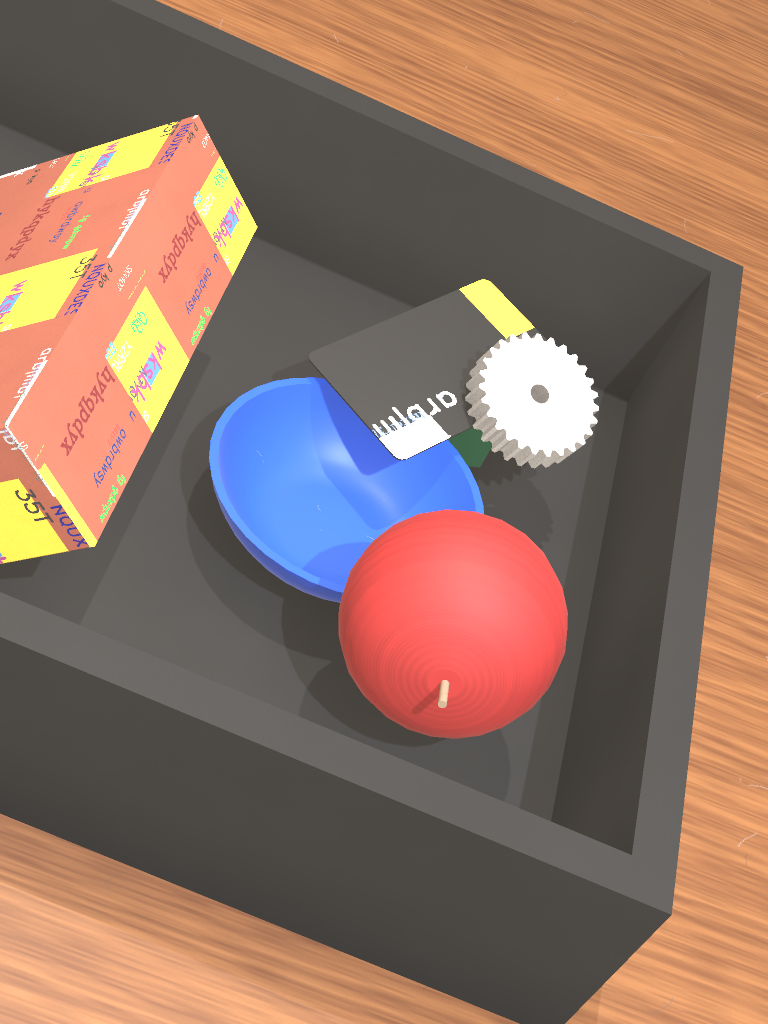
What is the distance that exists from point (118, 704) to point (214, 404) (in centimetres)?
19.7

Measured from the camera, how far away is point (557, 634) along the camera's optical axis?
476 millimetres

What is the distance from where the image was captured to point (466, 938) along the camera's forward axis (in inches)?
17.70

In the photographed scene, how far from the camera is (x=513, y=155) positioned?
77.4 cm

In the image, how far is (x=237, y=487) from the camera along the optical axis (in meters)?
0.55

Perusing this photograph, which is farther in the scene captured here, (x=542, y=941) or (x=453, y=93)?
(x=453, y=93)

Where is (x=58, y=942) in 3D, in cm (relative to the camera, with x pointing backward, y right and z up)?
(-44.0, -8.7, -11.5)

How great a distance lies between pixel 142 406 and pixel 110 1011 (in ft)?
0.56

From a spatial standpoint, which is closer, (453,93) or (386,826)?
(386,826)

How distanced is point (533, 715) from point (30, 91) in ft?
1.02

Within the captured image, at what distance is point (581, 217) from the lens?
2.045ft

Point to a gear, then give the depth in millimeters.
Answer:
(532,400), 568 millimeters

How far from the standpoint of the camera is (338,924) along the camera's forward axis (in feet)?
1.51

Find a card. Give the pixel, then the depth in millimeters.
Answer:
[420,366], 581 millimeters

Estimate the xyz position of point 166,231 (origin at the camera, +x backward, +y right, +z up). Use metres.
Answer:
(-0.513, -0.068, 0.088)

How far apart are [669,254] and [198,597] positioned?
231mm

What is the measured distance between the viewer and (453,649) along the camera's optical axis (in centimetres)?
46.1

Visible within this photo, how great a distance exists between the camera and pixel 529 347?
575 millimetres

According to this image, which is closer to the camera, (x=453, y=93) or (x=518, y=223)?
(x=518, y=223)
